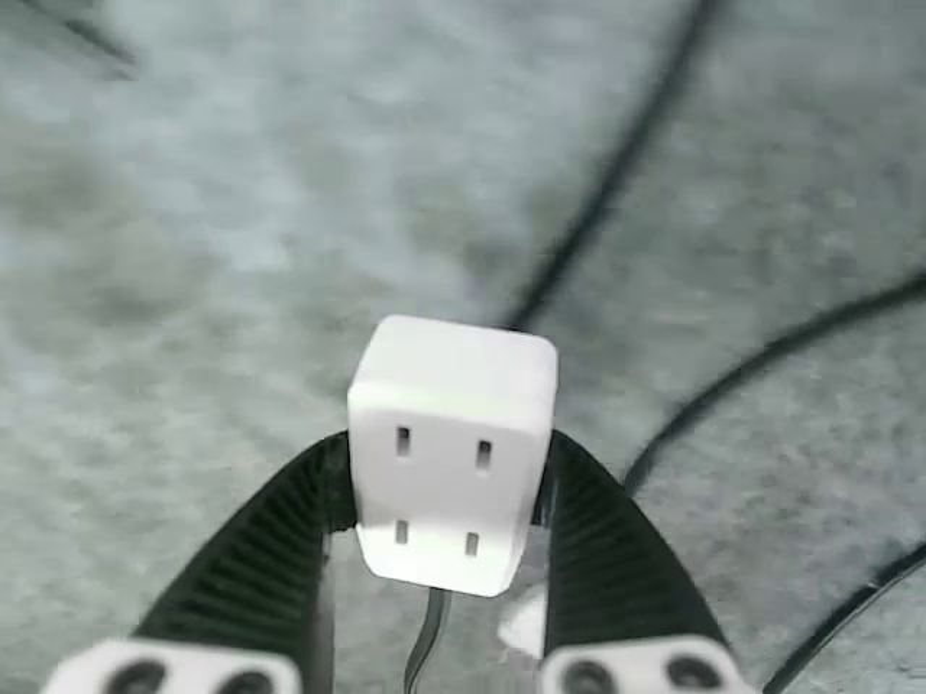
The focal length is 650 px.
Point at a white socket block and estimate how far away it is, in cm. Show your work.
Position in the image: (453, 450)
Edges: (349, 439), (543, 471)
Span in pixels = √((543 − 349)² + (471 − 439)²) = 197 px
Real span ≈ 3.5 cm
Depth = focal length × real span / span in pixels = 650 × 3.5 / 197 = 11.5 cm
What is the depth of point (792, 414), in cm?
16.2
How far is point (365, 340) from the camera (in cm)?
15.7
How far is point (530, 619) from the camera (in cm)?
20.0
